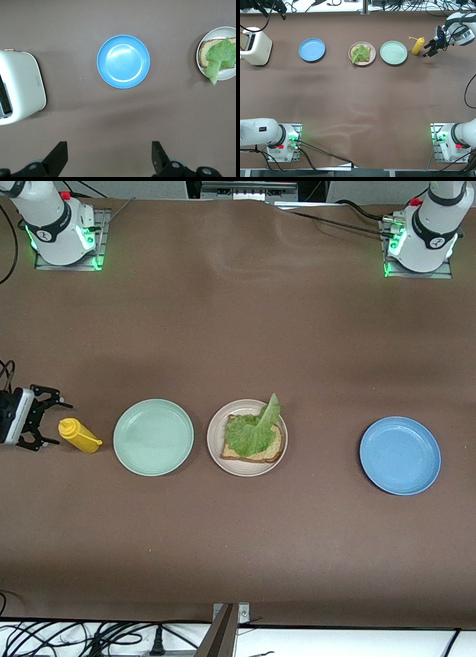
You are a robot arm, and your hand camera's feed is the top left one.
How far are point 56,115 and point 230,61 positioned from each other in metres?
0.71

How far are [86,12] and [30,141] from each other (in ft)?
1.90

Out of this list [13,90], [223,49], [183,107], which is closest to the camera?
[13,90]

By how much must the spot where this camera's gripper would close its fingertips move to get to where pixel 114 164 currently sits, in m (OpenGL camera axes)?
(-0.011, -0.272, -0.473)

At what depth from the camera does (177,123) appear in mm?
608

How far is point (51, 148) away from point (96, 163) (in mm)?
207

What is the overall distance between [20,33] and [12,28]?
3.5 cm

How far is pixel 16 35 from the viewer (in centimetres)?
53.7

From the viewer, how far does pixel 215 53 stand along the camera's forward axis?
52.3 cm

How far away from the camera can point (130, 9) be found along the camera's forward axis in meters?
0.53

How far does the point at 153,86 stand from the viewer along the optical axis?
579mm

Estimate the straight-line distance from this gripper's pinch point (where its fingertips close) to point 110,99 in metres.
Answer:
0.42

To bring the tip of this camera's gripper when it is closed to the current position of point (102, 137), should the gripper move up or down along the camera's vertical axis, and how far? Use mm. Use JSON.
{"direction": "down", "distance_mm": 143}

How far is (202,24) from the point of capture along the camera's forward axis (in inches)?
21.35

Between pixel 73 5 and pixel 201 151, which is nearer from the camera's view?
pixel 73 5

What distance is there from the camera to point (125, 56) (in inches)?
21.65

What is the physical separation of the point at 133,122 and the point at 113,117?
0.293ft

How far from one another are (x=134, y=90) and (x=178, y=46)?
0.25m

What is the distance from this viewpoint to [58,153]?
0.420 ft

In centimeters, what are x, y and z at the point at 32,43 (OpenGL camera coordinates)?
(-33.2, 18.1, -54.3)

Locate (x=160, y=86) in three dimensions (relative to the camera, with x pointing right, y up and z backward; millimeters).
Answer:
(169, 16, -579)

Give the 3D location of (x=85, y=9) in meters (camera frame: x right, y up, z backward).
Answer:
(-0.125, 0.297, -0.525)

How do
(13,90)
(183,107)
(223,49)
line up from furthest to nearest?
(183,107) → (223,49) → (13,90)

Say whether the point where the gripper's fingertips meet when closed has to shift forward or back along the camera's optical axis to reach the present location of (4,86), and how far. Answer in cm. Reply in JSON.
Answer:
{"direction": "forward", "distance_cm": 24.5}

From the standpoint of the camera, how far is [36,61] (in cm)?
55.5

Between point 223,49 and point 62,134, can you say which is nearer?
point 223,49

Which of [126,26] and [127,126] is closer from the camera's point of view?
[126,26]
